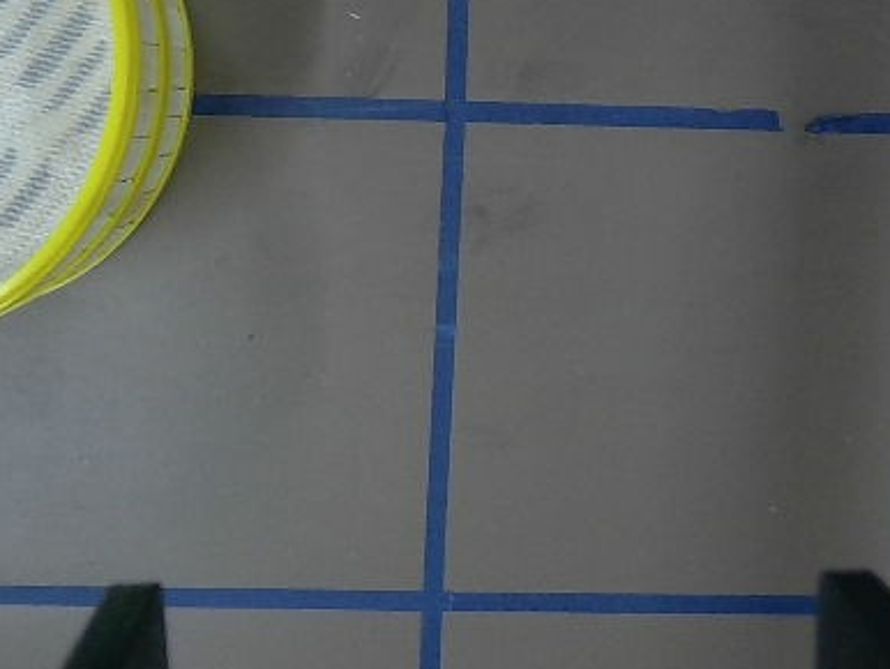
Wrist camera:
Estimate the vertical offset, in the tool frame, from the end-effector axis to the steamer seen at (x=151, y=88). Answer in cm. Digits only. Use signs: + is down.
-8.0
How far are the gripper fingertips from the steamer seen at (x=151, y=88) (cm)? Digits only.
28.4
